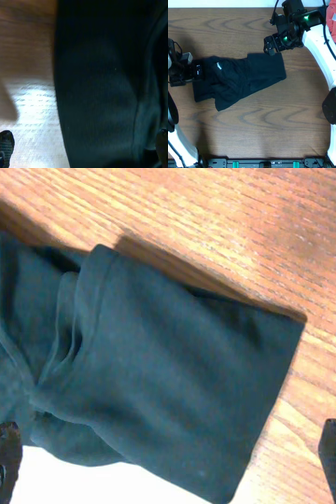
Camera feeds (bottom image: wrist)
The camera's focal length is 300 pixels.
gripper axis vs the garment at <135, 373>: inside 4 cm? Answer yes or no.
no
distance from camera to the garment at <135, 373>?
24.0 cm
